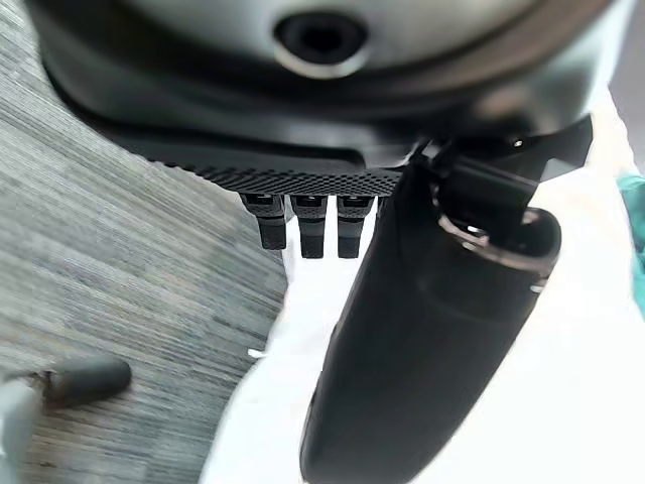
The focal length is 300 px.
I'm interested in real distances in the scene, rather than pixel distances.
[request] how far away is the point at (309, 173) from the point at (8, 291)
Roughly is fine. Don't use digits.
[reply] Sixty-three centimetres
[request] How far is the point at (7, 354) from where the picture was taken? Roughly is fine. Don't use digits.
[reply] Forty-four centimetres
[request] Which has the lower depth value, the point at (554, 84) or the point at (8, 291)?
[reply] The point at (554, 84)
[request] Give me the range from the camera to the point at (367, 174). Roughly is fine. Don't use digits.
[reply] Seven centimetres
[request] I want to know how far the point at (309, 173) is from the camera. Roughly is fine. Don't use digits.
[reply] Seven centimetres
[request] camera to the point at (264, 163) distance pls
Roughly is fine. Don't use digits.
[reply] Six centimetres
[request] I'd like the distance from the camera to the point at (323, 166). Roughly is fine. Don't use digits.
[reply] Six centimetres
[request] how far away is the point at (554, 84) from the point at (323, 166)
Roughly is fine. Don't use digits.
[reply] Four centimetres
